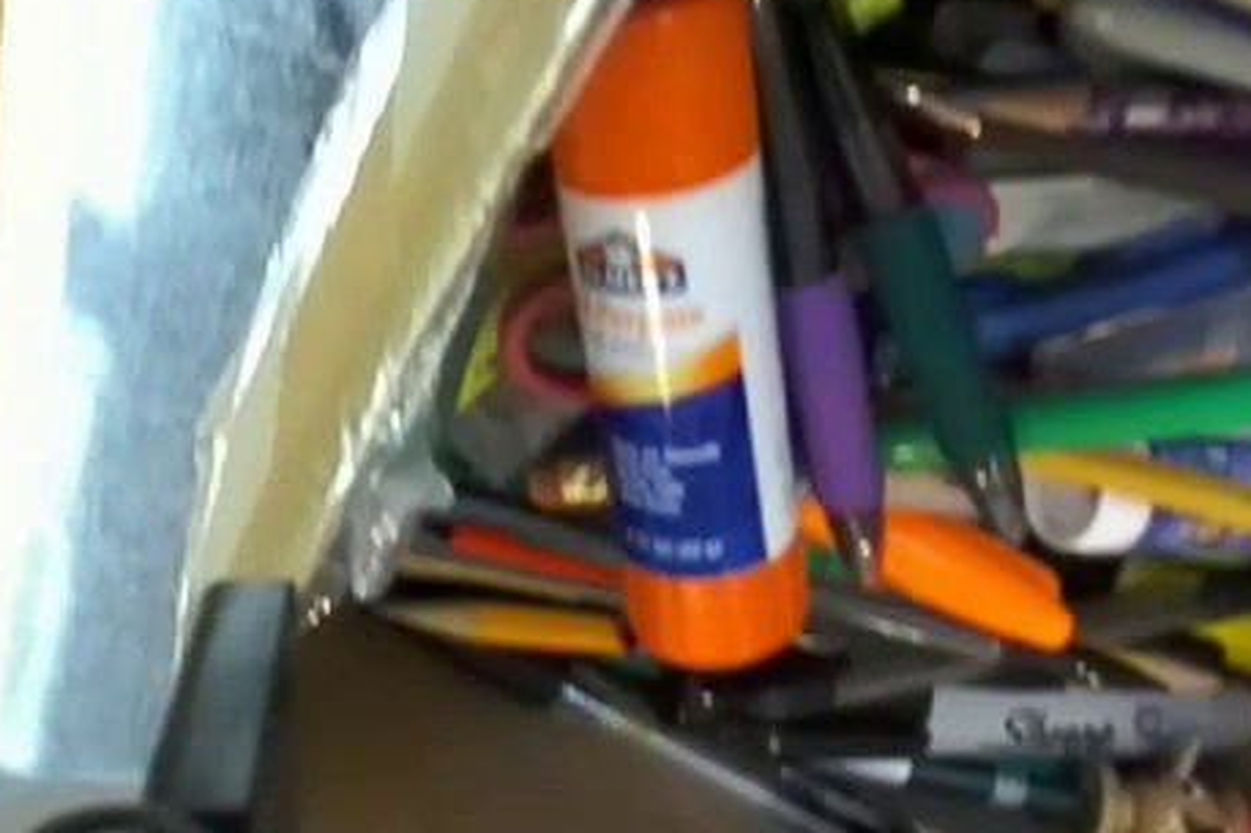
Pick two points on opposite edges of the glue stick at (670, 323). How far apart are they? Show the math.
Physical size ≈ 2.6 cm
Edge pixels: (579, 333), (778, 313)
Size in pixels = √((778 - 579)² + (333 - 313)²) = 200 px
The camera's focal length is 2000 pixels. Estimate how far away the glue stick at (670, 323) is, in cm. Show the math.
Distance = focal length × physical size / size in pixels = 2000 × 2.6 / 200 = 26.0 cm
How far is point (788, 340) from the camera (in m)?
0.28
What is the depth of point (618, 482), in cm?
28.3
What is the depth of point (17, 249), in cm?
104.7
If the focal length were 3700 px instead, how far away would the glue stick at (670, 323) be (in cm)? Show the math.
Distance = focal length × physical size / size in pixels = 3700 × 2.6 / 200 = 48.1 cm
